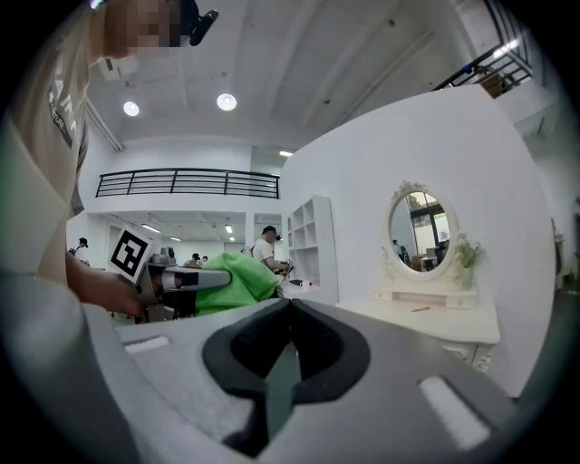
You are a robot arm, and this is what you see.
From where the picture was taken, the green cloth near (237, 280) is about 0.7 feet away.
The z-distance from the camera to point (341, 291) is 5.2 feet.
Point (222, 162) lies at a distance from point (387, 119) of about 13.8 feet.
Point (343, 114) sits 12.2 feet from the camera.
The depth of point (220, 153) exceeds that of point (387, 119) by 9.0 feet.
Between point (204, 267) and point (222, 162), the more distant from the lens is point (222, 162).
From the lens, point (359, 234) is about 4.5 feet away.
